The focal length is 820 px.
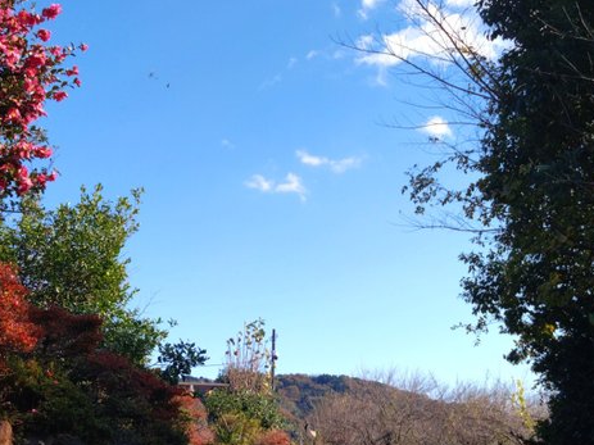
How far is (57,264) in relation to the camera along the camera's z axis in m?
14.0

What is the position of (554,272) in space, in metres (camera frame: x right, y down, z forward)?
(3.00, 0.59, 9.61)

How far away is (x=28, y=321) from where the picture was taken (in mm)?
8228

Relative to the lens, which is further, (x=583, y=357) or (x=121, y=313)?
(x=121, y=313)

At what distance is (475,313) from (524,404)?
12.6m

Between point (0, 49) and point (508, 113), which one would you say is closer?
point (0, 49)

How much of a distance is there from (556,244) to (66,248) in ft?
27.3

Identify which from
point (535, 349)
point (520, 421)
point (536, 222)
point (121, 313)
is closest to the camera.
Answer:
point (536, 222)

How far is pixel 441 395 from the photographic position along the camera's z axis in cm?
4877

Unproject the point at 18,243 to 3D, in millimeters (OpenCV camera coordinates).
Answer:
(-4792, 356, 14103)

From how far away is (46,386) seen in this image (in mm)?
7280

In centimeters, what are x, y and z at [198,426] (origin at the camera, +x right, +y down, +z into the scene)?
(-234, 482, 1922)

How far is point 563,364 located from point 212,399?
69.7 ft

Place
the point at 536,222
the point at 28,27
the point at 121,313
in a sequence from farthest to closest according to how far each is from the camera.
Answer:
1. the point at 121,313
2. the point at 536,222
3. the point at 28,27

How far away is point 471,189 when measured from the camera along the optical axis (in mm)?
12140

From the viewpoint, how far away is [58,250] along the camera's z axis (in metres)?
14.0

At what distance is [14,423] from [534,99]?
6901mm

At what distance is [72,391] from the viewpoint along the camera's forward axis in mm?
7616

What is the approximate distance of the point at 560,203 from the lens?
919 centimetres

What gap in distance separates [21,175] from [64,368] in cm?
231

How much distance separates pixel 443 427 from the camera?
36.7m

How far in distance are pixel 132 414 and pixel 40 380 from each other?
8.89ft

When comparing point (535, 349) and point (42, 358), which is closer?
point (42, 358)
